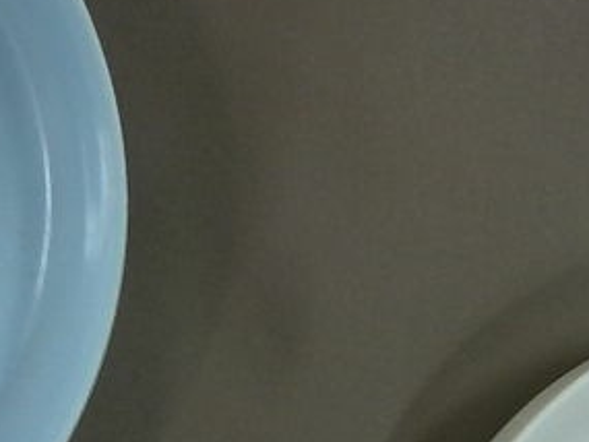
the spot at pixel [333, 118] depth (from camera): 9.3 inches
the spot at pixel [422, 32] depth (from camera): 9.6 inches
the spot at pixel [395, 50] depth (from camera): 9.5 inches
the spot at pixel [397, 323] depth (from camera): 9.6 inches
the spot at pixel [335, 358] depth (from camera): 9.3 inches
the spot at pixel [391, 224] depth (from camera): 9.5 inches
